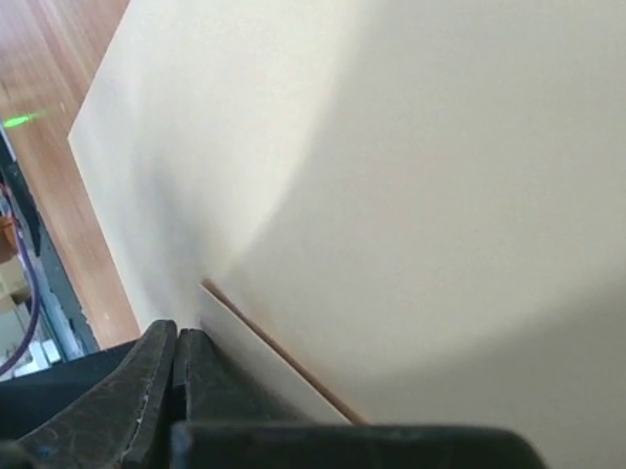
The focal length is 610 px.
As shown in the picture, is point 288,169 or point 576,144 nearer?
point 576,144

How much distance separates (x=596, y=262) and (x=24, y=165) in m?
0.421

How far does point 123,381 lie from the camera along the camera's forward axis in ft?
0.326

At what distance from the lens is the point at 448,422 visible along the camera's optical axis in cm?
7.2

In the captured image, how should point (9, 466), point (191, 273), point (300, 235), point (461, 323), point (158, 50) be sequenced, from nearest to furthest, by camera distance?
point (9, 466)
point (461, 323)
point (300, 235)
point (158, 50)
point (191, 273)

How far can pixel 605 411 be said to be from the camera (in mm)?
53

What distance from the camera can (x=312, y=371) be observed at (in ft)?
0.330

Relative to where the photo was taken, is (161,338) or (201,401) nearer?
(201,401)

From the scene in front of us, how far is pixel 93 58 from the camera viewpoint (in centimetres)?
14.9

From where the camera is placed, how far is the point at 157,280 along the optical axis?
0.555ft

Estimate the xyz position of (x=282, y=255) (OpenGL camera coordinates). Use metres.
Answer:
(-0.005, -0.003, -0.094)

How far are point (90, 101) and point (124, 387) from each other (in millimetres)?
94

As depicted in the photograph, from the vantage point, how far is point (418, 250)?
0.065 m

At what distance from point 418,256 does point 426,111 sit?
16 millimetres

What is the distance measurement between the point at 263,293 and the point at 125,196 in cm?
7.6

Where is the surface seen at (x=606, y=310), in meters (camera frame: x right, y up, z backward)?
(0.021, -0.006, -0.049)

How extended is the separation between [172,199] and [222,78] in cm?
4.7

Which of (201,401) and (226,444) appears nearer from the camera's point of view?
(226,444)

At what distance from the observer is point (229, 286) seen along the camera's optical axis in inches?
4.71

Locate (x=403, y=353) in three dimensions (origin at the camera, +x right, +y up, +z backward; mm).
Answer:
(10, -14, -74)

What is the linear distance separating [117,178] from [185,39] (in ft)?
0.263

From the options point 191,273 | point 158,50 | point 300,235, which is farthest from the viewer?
point 191,273

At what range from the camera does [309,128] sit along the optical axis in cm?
7.5
